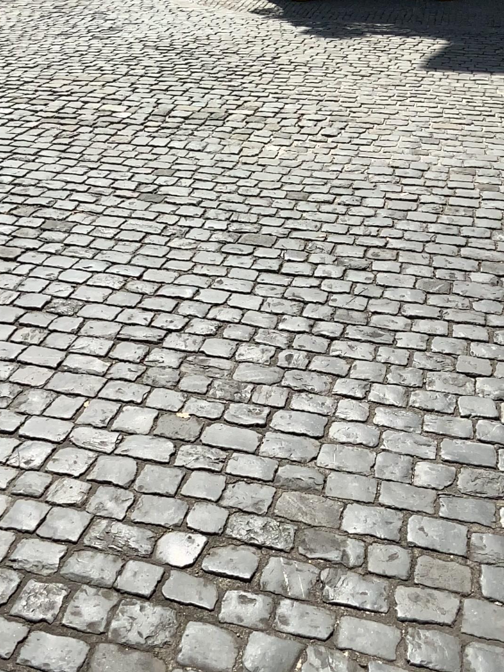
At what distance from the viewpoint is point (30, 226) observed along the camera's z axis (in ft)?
12.6

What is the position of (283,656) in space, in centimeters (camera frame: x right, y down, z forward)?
(8, 76, 173)

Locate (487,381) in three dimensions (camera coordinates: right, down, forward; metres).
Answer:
(0.84, 0.16, 2.68)

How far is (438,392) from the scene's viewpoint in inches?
103

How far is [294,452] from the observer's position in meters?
2.36

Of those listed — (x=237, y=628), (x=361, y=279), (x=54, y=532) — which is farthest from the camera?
(x=361, y=279)

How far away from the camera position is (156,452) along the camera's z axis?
7.69 ft

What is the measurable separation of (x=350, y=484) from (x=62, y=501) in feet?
2.80

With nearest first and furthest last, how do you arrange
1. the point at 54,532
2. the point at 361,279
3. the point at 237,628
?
the point at 237,628
the point at 54,532
the point at 361,279

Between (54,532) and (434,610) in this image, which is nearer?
(434,610)

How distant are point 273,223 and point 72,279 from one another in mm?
1079

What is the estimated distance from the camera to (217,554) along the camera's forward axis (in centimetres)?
200

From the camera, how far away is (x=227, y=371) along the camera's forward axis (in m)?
2.73

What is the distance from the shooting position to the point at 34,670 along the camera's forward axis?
1.68m

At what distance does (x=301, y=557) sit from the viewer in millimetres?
1992

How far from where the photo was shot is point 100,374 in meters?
2.69

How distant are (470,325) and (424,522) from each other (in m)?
1.15

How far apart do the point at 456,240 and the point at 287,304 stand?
1072 millimetres

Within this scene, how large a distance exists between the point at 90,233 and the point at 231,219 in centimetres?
71

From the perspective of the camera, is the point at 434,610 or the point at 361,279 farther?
the point at 361,279

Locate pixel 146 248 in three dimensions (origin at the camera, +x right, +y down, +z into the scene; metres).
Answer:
(-0.51, -0.42, 3.61)

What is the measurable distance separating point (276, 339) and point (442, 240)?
1247mm
